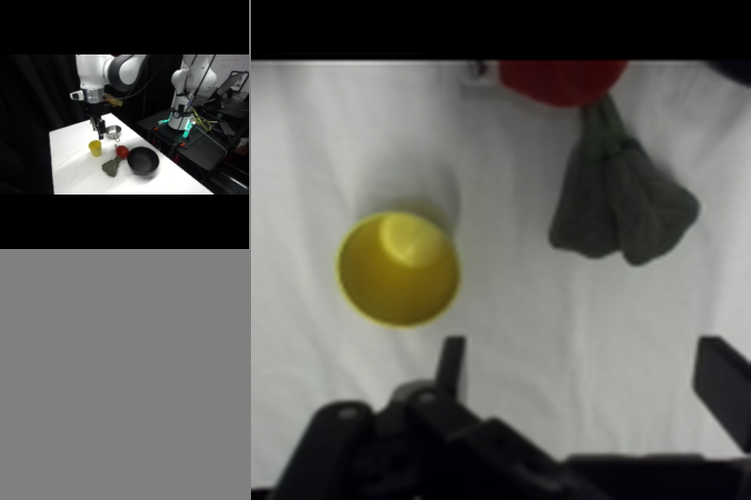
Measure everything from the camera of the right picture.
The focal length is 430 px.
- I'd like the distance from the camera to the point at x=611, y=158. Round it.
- about 0.30 metres
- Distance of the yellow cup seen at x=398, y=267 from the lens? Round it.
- about 0.35 metres
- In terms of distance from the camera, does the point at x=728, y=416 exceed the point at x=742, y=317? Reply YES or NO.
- NO
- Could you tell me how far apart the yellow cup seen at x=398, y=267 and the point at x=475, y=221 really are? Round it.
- about 0.07 metres
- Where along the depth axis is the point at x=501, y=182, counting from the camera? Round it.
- about 0.33 metres
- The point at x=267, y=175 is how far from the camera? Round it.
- about 0.33 metres
